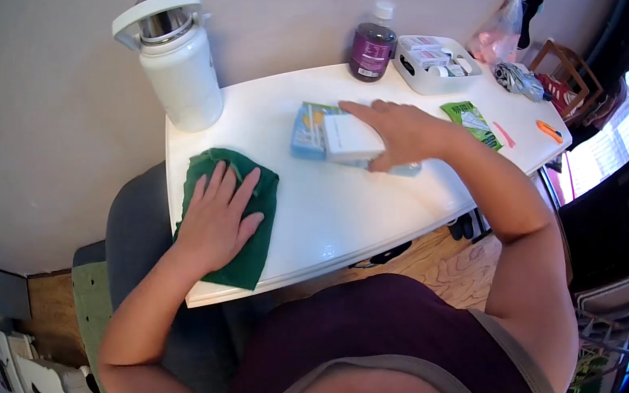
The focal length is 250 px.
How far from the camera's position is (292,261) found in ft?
1.048

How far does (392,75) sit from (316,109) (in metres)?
0.227

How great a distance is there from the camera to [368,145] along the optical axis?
318 millimetres

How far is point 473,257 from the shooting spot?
1.499m

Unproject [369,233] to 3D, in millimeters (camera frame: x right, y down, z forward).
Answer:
(78, 53, 342)

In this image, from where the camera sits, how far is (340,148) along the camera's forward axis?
0.313 m

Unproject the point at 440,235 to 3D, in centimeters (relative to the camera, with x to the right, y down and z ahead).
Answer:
(90.7, 29.1, 160.2)

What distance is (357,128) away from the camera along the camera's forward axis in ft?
1.060

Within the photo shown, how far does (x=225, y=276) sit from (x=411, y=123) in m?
0.300

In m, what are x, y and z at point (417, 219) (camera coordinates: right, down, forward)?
(0.160, 0.038, 0.360)

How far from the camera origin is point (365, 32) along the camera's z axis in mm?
351

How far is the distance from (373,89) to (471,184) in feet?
0.890

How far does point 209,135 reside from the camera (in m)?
0.375

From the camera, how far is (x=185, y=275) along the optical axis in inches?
9.91

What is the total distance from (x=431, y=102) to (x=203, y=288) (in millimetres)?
531

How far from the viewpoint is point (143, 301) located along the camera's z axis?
223 mm

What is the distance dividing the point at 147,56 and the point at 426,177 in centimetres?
45.6

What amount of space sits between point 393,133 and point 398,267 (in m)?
1.332
